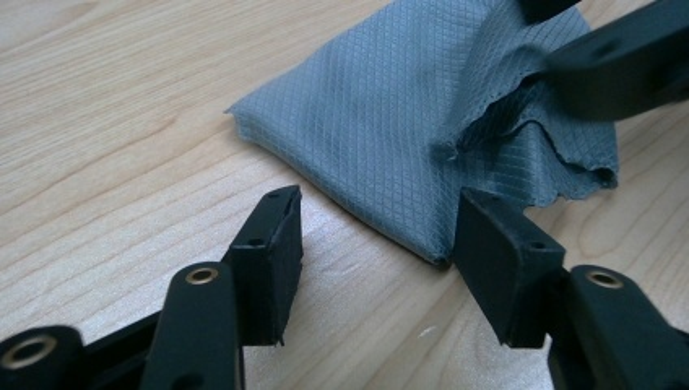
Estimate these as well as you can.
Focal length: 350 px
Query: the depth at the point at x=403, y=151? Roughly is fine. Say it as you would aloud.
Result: Thirteen centimetres
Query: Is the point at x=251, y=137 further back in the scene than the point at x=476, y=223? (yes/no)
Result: Yes
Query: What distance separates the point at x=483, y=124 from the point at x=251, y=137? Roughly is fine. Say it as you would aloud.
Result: Eight centimetres
